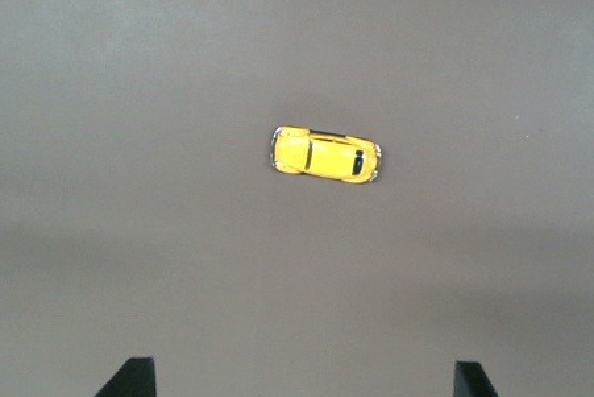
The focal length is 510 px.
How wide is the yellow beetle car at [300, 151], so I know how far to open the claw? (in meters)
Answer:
Just about 0.046 m.
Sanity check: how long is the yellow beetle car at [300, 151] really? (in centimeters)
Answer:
Probably 11.1 cm.
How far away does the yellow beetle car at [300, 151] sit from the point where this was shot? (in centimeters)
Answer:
50.9 cm or so.
